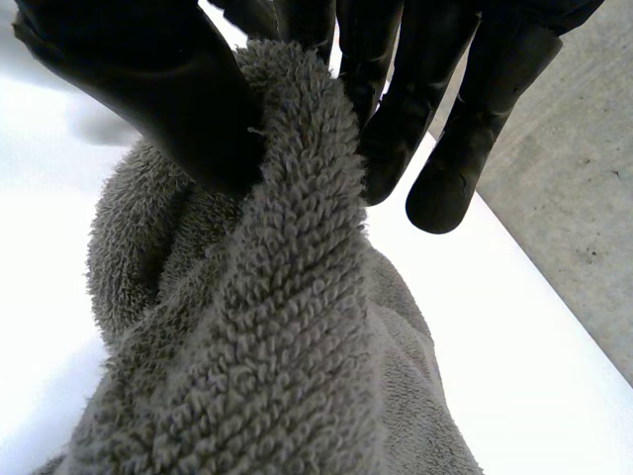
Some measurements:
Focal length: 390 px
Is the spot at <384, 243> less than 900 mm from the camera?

yes

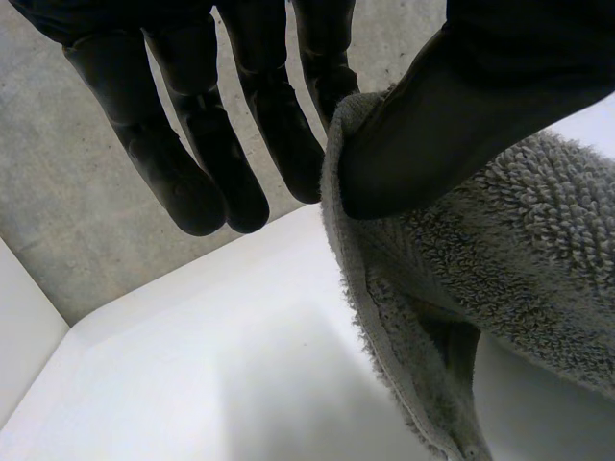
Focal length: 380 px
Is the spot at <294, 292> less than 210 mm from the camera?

no

